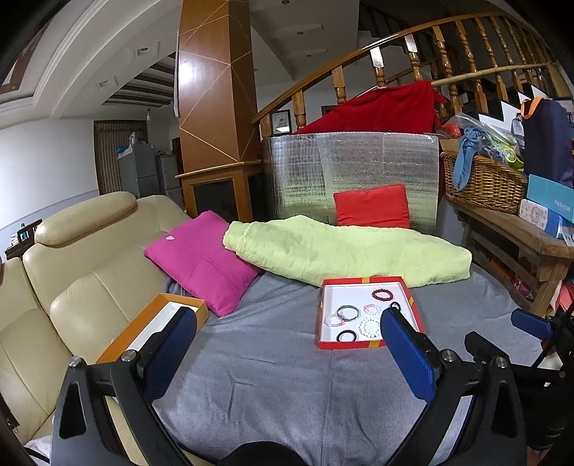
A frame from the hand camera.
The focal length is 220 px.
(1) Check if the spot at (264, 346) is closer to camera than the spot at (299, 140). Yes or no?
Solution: yes
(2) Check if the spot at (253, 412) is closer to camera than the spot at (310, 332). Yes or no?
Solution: yes
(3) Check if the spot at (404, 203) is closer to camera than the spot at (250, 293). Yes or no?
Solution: no
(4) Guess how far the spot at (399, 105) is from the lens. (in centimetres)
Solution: about 91.6 cm
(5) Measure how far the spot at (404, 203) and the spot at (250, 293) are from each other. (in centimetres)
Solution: about 92.0 cm
